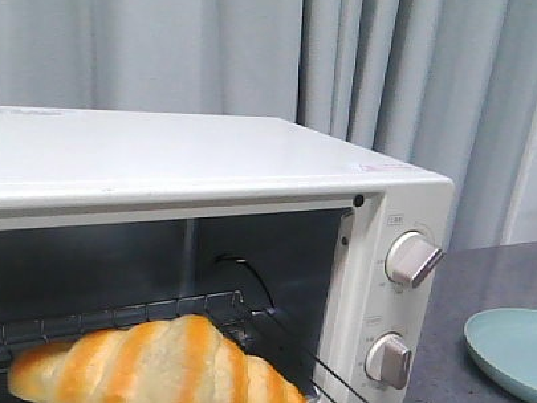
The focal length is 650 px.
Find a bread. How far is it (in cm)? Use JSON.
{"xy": [163, 381], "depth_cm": 32.4}
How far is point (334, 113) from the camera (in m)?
0.711
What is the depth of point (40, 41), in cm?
56.5
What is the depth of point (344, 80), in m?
0.700
